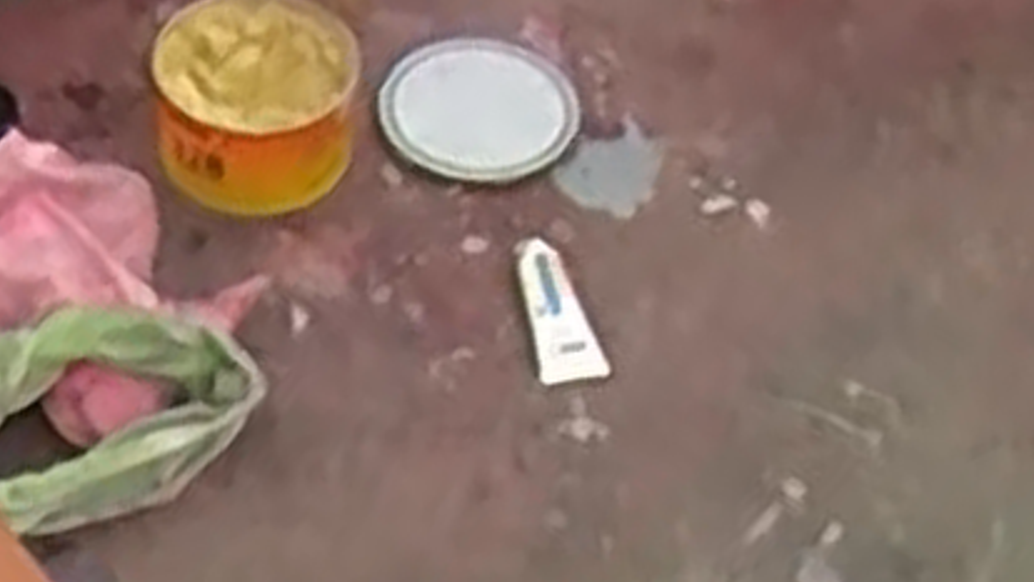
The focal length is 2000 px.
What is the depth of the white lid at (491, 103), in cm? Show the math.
Endpoints: (374, 111), (581, 111)
Physical span ~ 13.2 cm
Span in the image = 581 - 374 = 207 px
Distance from the camera = focal length * physical span / span in the image = 2000 * 13.2 / 207 = 127.5 cm
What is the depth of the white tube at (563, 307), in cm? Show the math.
Endpoints: (540, 238), (572, 386)
Physical span ~ 8.9 cm
Span in the image = sqrt((572 - 540)**2 + (386 - 238)**2) = 151 px
Distance from the camera = focal length * physical span / span in the image = 2000 * 8.9 / 151 = 117.9 cm
